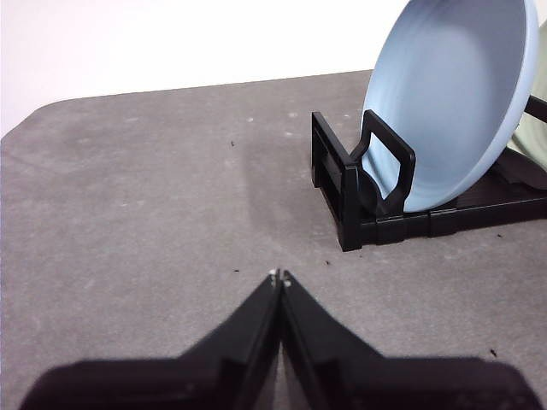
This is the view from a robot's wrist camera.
does the spot at (149, 119) sit further than 30 cm away from the lens
yes
Estimate the camera's range to the spot at (382, 32). Use centimetres. Round it. Number only.
73
What is the true 3D distance from the spot at (430, 333) to the spot at (382, 32) in centimetres? Round it. Number only.
63
